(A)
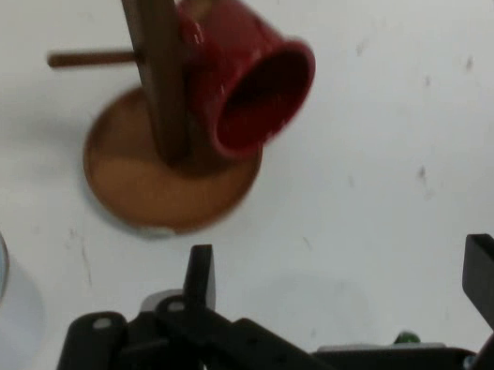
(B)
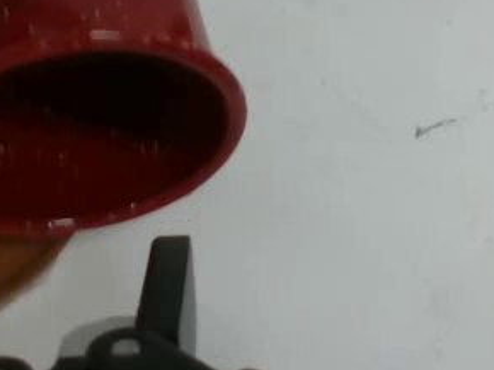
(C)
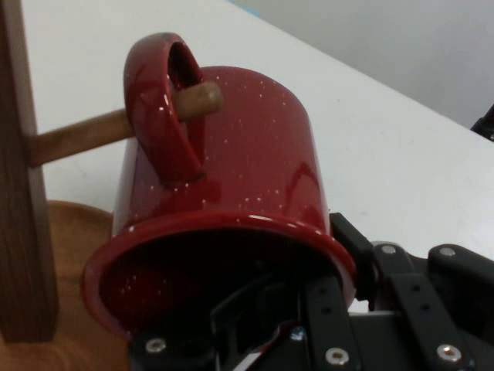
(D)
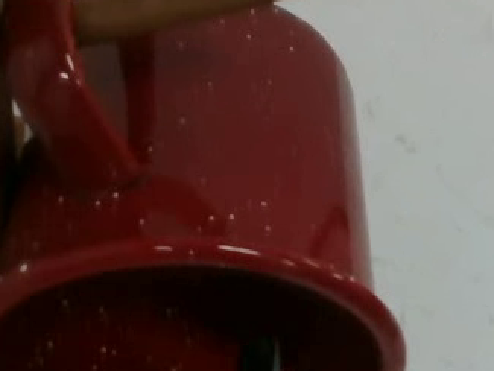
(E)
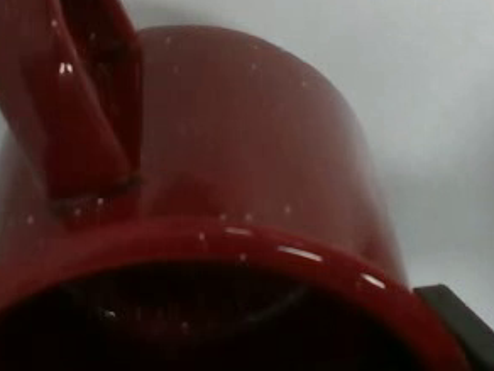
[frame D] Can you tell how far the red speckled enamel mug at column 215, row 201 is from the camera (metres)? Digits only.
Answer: 0.186
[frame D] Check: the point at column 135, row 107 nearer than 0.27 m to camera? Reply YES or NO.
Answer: YES
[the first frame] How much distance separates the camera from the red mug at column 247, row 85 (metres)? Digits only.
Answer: 0.461
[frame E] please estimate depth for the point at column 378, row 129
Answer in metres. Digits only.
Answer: 0.261
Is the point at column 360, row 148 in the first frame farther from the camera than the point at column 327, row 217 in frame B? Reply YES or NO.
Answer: YES
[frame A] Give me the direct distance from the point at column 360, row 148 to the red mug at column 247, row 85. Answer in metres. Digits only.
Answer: 0.117
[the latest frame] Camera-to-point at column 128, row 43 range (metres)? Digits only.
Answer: 0.192
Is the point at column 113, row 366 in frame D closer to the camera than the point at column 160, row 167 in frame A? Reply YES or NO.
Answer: YES
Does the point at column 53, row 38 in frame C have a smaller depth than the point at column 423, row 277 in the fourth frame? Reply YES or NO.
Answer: NO
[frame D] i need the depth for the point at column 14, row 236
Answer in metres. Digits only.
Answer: 0.196
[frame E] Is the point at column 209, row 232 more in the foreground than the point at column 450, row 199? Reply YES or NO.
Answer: YES
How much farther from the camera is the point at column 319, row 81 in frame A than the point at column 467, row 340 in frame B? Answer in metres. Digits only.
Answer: 0.139
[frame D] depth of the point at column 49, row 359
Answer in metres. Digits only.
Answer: 0.237
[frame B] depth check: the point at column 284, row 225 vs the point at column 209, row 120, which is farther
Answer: point at column 284, row 225
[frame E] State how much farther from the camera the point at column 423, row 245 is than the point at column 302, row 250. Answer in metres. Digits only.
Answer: 0.131
